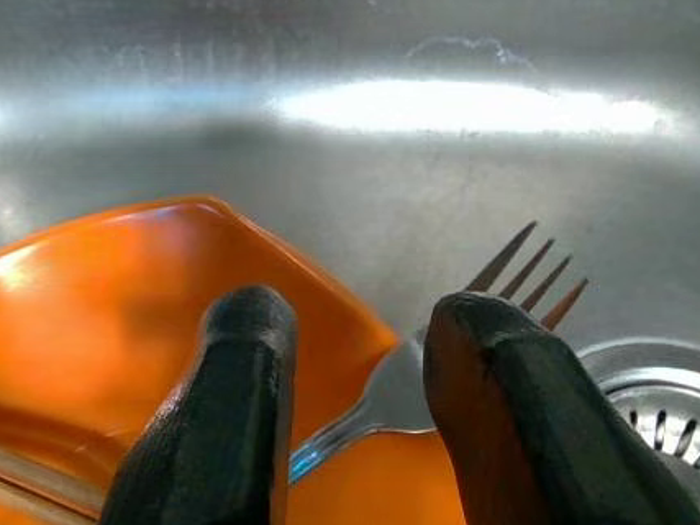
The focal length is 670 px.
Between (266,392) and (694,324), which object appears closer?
(266,392)

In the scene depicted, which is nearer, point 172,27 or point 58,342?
point 58,342

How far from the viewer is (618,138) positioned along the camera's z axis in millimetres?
277

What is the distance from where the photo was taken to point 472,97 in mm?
285

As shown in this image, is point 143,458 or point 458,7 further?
point 458,7

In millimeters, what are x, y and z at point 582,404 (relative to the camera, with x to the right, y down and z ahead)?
(24, 14, 69)

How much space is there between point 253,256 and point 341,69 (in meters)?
0.114

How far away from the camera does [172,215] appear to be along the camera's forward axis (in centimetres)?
19.8

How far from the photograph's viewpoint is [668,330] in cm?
24.7

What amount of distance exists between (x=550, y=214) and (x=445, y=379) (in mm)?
193

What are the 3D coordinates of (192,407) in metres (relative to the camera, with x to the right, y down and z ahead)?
(-0.016, 0.015, 0.067)

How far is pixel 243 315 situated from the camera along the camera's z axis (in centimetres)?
8.5

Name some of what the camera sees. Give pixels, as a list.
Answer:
- fork [397, 391]

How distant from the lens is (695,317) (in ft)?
0.814

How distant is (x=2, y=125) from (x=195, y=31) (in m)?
0.095

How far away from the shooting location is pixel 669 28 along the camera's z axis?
0.261 m

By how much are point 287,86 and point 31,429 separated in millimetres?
169

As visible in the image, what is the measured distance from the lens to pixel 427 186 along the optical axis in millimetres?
278
